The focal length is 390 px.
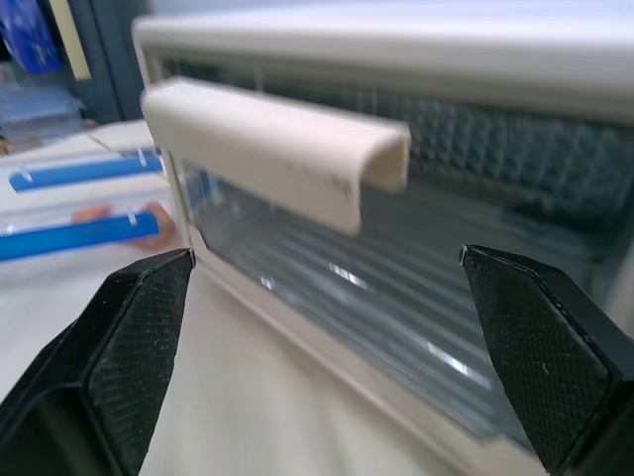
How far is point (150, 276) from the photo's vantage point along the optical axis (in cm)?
7.6

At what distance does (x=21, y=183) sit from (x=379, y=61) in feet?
1.339

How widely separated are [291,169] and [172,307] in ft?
0.210

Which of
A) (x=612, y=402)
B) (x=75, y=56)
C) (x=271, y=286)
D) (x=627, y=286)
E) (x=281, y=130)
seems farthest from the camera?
(x=75, y=56)

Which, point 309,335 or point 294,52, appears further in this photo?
point 309,335

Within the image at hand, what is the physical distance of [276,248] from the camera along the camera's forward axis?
294 millimetres

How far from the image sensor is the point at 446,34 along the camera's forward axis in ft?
0.363

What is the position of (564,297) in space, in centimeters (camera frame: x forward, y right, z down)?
(6.7, 4.4, 1.0)

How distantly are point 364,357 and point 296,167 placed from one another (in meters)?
0.112

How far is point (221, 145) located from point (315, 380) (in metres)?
0.145

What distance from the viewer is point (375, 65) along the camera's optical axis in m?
0.132

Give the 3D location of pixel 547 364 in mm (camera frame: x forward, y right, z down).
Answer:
(67, 41, 22)

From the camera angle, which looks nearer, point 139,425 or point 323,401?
point 139,425

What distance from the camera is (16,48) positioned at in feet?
3.235

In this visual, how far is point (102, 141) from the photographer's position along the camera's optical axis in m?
0.671

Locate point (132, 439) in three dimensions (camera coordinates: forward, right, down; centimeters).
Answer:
(6.6, -3.0, 3.4)

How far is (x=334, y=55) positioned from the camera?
0.142m

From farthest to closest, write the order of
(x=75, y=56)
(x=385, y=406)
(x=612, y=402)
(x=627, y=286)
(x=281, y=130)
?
(x=75, y=56) > (x=385, y=406) > (x=281, y=130) > (x=627, y=286) > (x=612, y=402)

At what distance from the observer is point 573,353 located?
6.1cm

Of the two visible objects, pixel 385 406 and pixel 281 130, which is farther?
pixel 385 406

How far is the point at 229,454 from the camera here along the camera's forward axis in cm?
19.7

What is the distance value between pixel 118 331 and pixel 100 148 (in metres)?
0.687

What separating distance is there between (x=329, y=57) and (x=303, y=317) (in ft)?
0.449
